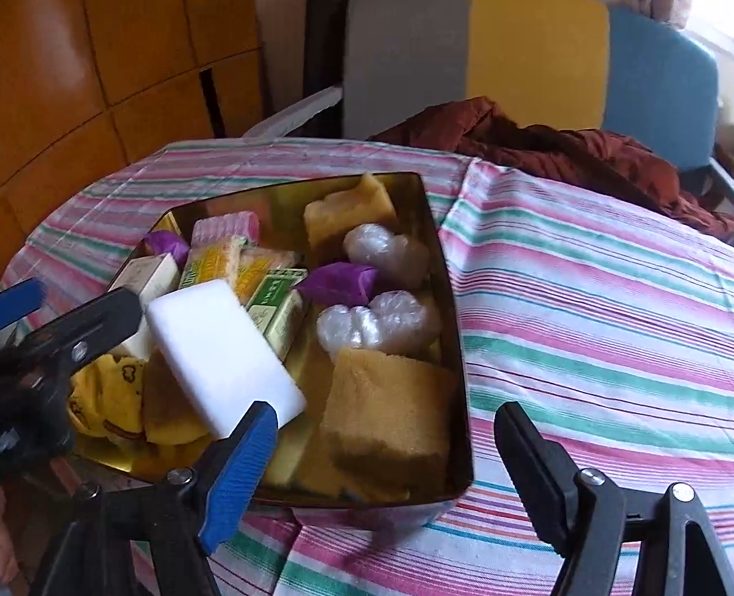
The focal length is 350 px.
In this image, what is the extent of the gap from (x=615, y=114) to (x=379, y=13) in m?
0.712

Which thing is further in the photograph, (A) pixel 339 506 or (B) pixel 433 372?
(B) pixel 433 372

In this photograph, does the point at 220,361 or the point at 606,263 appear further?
the point at 606,263

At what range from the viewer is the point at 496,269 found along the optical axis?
0.284m

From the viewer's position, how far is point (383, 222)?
0.920 ft

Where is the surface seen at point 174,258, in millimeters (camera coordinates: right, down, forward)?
(-172, -36, 275)

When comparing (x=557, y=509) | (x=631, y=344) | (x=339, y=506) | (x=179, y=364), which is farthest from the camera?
(x=631, y=344)

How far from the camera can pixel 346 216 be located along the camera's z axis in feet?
0.916

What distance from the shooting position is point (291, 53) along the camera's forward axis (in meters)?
1.131

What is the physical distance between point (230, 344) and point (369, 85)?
97.5 centimetres

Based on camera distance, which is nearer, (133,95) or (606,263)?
(606,263)

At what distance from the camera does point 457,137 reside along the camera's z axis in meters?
0.531

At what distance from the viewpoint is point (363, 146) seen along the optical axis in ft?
1.637

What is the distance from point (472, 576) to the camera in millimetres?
128

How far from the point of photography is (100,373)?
170 mm

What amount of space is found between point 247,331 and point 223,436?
62mm

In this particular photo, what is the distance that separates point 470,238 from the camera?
1.092ft

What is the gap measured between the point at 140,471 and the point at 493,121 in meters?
0.679

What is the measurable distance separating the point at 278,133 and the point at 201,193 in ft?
1.189

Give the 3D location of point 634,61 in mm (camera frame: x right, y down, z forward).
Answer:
(671, -622, 533)

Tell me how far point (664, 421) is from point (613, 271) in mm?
159

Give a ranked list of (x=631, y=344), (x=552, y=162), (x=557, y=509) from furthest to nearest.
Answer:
1. (x=552, y=162)
2. (x=631, y=344)
3. (x=557, y=509)

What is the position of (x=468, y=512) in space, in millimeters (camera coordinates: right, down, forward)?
(53, 114, 153)
